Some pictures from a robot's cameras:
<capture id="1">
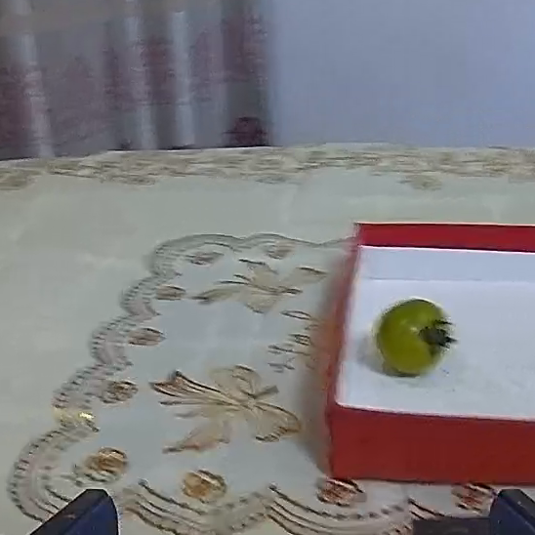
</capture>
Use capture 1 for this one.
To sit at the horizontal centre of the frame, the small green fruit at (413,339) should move left.
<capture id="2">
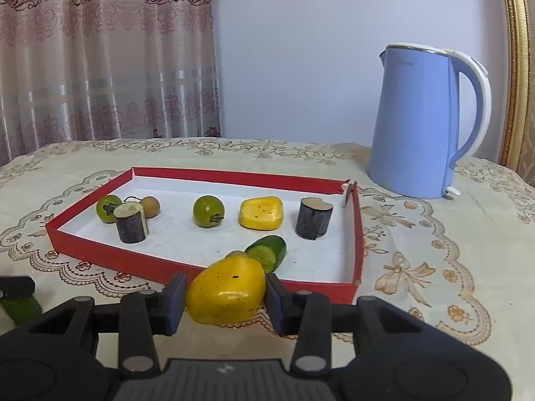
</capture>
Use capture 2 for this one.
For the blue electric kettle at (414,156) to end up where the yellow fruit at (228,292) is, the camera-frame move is 27.8 centimeters to the left, 11.1 centimeters down and 24.5 centimeters back.
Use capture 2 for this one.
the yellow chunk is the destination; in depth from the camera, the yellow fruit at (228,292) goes farther
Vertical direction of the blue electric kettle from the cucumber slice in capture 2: up
